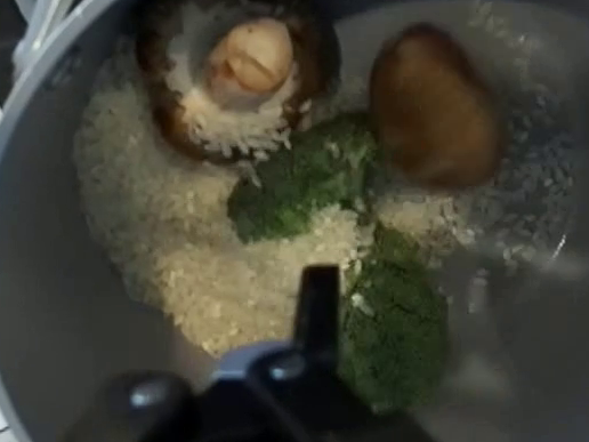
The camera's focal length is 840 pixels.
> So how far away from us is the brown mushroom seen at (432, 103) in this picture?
0.274 m
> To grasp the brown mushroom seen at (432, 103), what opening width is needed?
0.041 m
